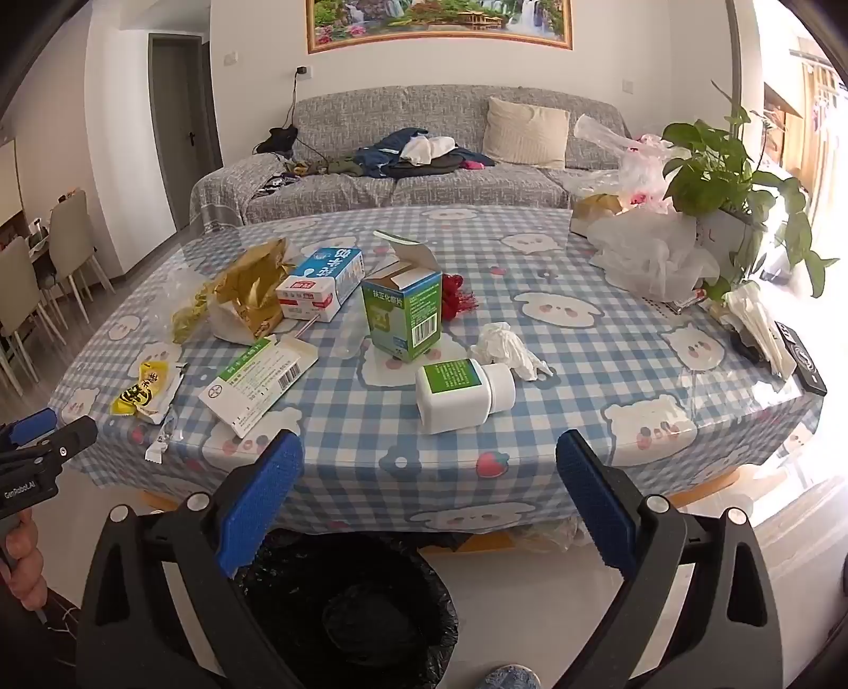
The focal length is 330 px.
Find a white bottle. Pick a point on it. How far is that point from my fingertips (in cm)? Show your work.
Where the fingertips would meet: at (435, 435), depth ~ 12.9 cm
White bottle: at (457, 396), depth ~ 22.0 cm
Forward = object depth - fingertip depth = 22.0 - 12.9 = 9.1 cm
Right of the fingertips ~ 1.6 cm
Down from the fingertips ~ -0.2 cm
Total distance = sqrt(forward**2 + right**2 + down**2) = sqrt(9.1**2 + 1.6**2 + (-0.2)**2) = 9.2 cm
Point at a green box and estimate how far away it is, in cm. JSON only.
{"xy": [402, 292], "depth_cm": 25.4}
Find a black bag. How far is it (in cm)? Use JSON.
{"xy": [354, 611], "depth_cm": 43.8}
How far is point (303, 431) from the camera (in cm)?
24.5
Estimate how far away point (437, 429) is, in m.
0.23
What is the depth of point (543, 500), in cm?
26.4
